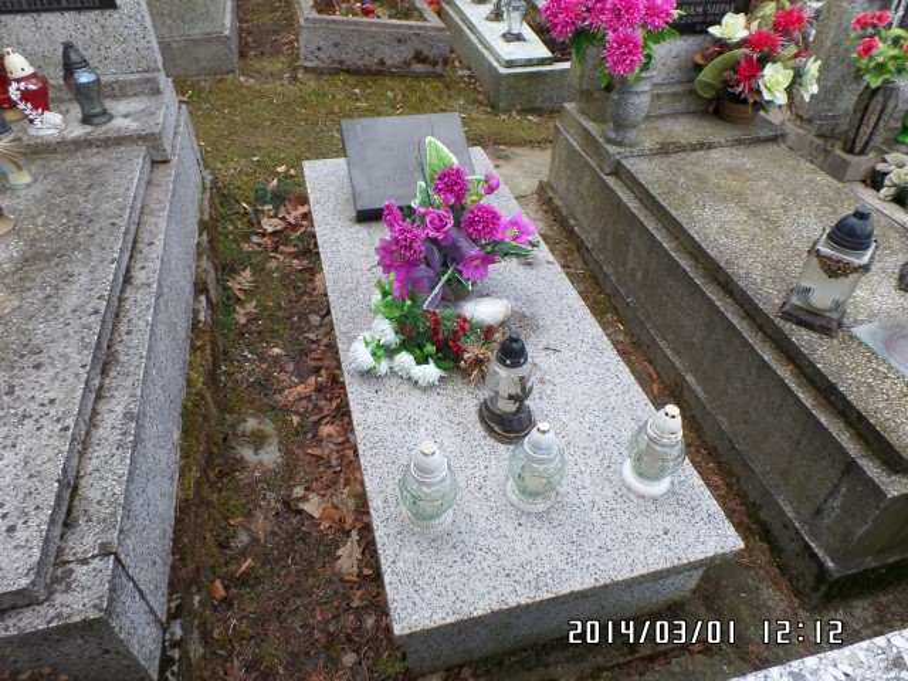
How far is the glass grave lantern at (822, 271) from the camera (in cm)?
150.9
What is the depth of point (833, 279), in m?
1.45
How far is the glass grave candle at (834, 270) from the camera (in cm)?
150.9
